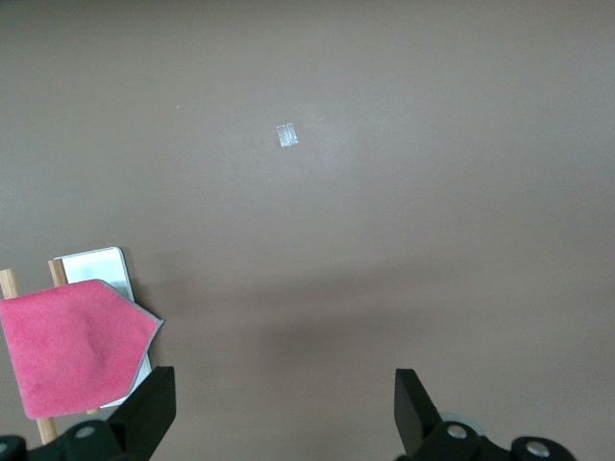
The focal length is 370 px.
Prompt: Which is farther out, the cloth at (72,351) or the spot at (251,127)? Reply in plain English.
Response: Out of the cloth at (72,351) and the spot at (251,127), the one further from the camera is the spot at (251,127).

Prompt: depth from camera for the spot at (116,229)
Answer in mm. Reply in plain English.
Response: The range from the camera to the spot at (116,229) is 551 millimeters.

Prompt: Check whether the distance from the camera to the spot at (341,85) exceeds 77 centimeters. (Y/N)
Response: N

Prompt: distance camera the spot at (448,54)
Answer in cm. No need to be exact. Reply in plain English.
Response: In this image, the depth of the spot at (448,54) is roughly 52 centimeters.

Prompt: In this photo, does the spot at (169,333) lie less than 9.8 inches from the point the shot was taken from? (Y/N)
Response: N

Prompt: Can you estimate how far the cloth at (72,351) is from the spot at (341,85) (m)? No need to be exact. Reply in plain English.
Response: Straight-line distance, the spot at (341,85) to the cloth at (72,351): 0.49 meters.

